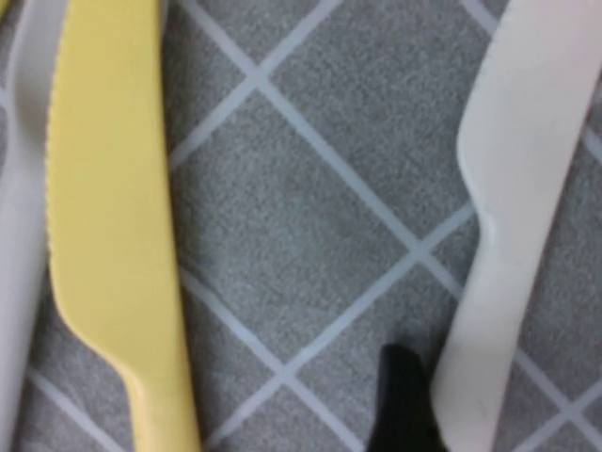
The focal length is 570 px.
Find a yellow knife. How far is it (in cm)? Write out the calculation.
Position in the image: (109, 217)
Endpoints: (48, 234), (171, 222)
Apparent size = √((171 − 48)² + (234 − 222)²) = 124 px
Physical size ≈ 2.2 cm
Distance from the camera = focal length × physical size / apparent size = 570 × 2.2 / 124 = 10.1 cm
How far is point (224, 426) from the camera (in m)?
0.12
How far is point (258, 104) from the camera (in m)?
0.11
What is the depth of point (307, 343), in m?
0.12
